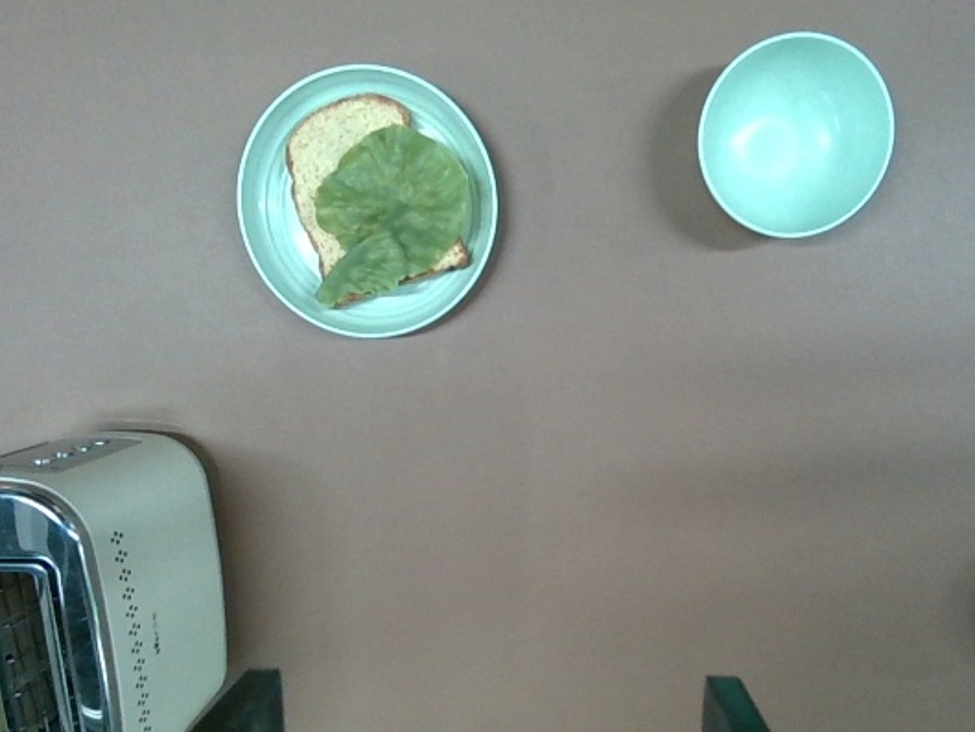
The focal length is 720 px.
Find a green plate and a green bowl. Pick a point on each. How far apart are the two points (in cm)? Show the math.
Green plate: at (281, 251), depth ~ 55.7 cm
Green bowl: at (797, 118), depth ~ 52.8 cm
Gap in the image plane ~ 40.5 cm
Depth gap = 55.7 - 52.8 = 2.9 cm
Total distance = sqrt(gap in the image plane**2 + depth gap**2) = sqrt(40.5**2 + 2.9**2) = 40.6 cm
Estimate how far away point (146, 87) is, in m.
0.55
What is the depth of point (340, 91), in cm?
53.1
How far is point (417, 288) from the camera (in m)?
0.57
